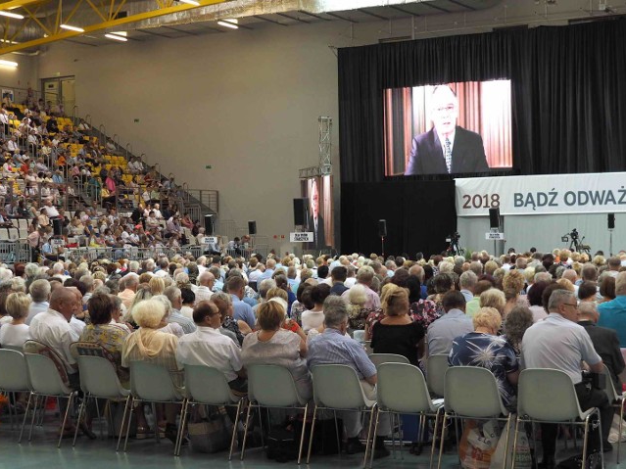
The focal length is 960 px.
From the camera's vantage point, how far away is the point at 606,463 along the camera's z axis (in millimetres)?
6699

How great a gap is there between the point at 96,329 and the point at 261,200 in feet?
75.2

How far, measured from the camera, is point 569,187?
77.3ft

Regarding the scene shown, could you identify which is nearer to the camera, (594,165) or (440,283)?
(440,283)

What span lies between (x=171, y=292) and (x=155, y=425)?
1411 millimetres

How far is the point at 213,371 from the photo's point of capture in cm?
717

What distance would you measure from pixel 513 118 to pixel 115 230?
1133 cm

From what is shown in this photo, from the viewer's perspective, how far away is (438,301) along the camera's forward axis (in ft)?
28.2

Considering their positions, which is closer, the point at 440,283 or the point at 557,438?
the point at 557,438

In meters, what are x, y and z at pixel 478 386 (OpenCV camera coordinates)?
(1.08, 0.99, 6.25)

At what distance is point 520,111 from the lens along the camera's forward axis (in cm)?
2638

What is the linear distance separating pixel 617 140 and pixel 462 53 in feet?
16.0

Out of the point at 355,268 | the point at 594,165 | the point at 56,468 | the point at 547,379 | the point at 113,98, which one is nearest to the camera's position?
the point at 547,379

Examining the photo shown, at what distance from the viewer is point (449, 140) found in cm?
2674

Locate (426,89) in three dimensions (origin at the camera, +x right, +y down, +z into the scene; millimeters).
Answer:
(3230, -4121, 27202)

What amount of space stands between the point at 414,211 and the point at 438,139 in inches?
84.3

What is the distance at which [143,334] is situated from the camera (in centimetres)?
762

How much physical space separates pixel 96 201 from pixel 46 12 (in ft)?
23.2

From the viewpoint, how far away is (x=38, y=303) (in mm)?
9262

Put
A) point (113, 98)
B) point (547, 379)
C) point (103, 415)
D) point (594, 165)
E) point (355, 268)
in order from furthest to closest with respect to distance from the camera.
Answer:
1. point (113, 98)
2. point (594, 165)
3. point (355, 268)
4. point (103, 415)
5. point (547, 379)

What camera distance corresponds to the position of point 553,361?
246 inches

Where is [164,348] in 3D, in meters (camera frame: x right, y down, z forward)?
(-1.17, 0.90, 7.57)

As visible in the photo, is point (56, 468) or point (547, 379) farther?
point (56, 468)
